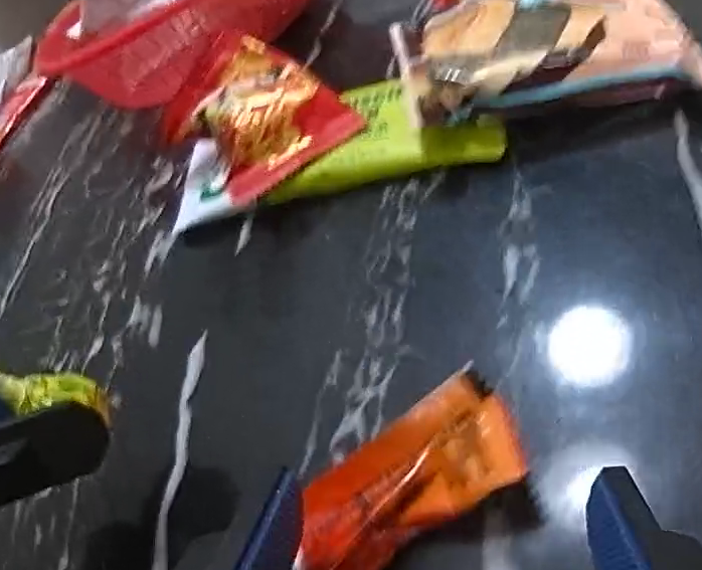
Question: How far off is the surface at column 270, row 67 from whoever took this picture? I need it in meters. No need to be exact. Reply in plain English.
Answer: The distance from the camera to the surface at column 270, row 67 is 0.22 m.

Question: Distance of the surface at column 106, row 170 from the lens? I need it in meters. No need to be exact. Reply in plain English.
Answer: The camera sees the surface at column 106, row 170 at a depth of 0.30 m.

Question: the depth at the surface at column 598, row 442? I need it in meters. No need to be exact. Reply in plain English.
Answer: In camera coordinates, the surface at column 598, row 442 has a depth of 0.13 m.

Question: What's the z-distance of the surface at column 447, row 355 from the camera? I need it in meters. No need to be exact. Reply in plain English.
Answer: The surface at column 447, row 355 appears at a camera distance of 0.16 m.

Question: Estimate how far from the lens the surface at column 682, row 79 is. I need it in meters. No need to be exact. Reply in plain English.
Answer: The surface at column 682, row 79 lies at roughly 0.17 m from the camera.

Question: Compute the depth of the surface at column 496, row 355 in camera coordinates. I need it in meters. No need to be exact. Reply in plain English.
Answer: The z-distance from the camera to the surface at column 496, row 355 is 0.15 m.

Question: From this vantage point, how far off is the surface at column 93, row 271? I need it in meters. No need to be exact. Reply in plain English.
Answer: The range from the camera to the surface at column 93, row 271 is 0.25 m.

